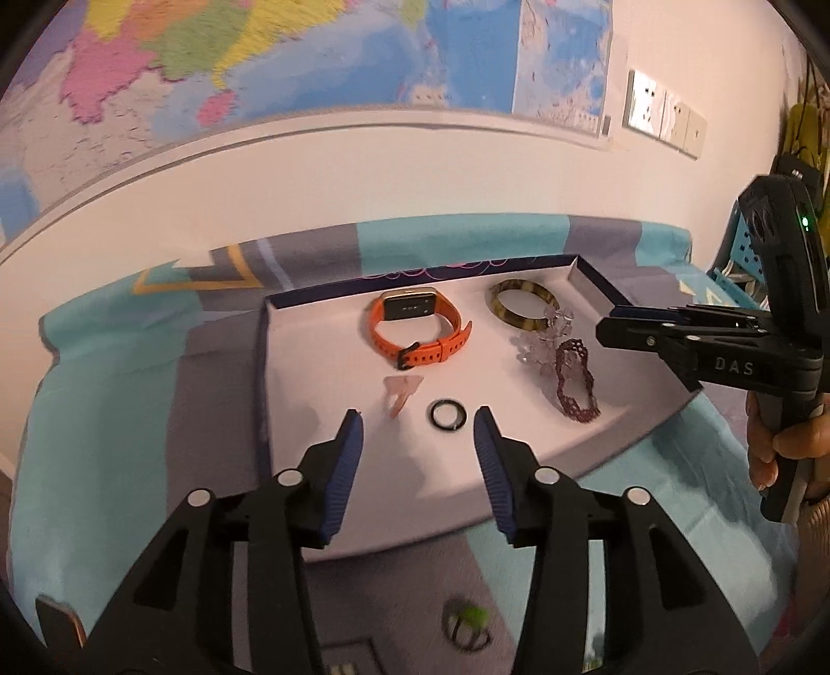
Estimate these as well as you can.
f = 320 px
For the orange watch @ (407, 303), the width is 7 cm.
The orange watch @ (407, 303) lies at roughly 24 cm from the camera.
